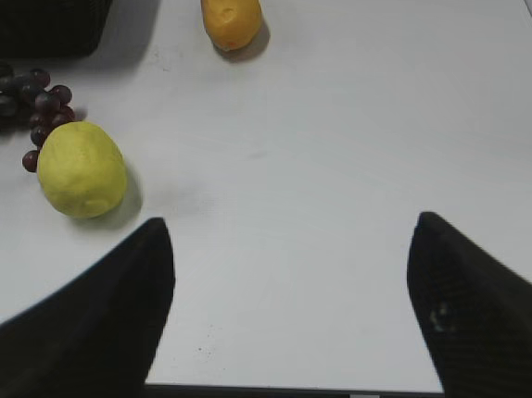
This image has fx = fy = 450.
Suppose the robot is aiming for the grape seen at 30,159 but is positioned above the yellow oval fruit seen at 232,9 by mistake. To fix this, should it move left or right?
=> left
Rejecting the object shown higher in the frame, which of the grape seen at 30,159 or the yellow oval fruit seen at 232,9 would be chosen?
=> the grape
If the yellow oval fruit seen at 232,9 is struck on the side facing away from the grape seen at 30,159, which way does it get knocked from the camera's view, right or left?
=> left
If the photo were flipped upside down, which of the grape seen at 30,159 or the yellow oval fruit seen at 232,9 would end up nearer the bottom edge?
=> the yellow oval fruit
